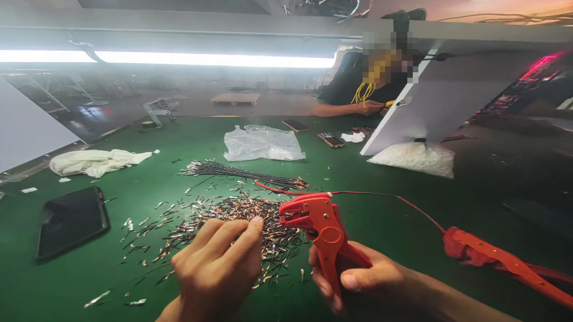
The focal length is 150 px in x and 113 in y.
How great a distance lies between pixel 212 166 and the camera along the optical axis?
1.320 ft

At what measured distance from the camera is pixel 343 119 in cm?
80.4

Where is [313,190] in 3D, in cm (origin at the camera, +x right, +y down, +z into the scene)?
(6.3, 9.5, 36.0)

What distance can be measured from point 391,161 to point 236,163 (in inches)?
17.96

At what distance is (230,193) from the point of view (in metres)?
0.33

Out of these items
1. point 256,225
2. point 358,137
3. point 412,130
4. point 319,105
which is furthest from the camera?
point 319,105

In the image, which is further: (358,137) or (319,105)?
(319,105)

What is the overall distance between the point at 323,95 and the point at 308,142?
48.6 centimetres

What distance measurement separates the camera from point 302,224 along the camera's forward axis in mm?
177

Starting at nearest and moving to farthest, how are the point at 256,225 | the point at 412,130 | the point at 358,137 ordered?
the point at 256,225
the point at 412,130
the point at 358,137

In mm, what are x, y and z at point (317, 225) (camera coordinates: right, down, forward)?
(36, 102, 178)

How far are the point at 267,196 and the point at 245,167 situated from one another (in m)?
0.14

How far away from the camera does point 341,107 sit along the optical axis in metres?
0.76

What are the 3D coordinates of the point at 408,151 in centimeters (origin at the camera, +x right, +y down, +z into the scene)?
(33.0, -3.5, 42.1)

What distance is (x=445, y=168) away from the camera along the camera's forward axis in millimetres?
416

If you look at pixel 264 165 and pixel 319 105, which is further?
pixel 319 105

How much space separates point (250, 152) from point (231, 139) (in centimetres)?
9.5

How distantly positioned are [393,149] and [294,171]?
0.994ft

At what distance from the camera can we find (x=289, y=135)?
57.9 cm

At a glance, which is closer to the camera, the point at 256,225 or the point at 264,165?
the point at 256,225

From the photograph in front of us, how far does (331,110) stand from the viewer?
2.578ft

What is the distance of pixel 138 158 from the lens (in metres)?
0.41

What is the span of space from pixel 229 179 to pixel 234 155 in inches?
4.23
